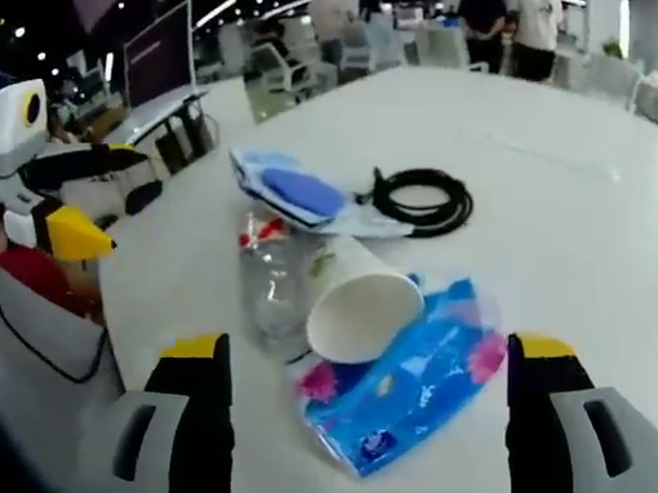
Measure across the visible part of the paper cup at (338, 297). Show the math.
Actual size ≈ 6.5 cm
Edge pixels: (307, 275), (393, 337)
Apparent size = √((393 - 307)² + (337 - 275)²) = 106 px
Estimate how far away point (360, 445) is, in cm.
11.9
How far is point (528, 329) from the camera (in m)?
0.172
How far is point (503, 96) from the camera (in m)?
0.601
